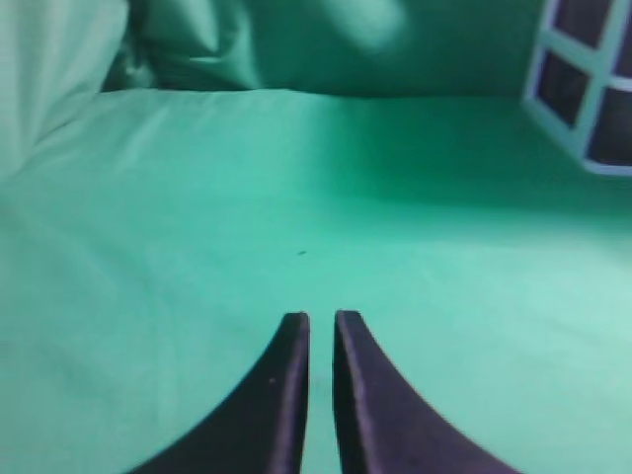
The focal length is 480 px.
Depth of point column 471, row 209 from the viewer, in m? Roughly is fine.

about 0.46 m

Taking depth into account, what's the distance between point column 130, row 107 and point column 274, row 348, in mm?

about 655 mm

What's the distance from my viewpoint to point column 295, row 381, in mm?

about 85 mm

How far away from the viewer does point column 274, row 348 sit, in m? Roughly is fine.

about 0.10 m

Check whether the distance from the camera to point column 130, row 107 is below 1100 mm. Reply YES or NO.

YES

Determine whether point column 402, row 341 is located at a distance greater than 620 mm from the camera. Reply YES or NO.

NO

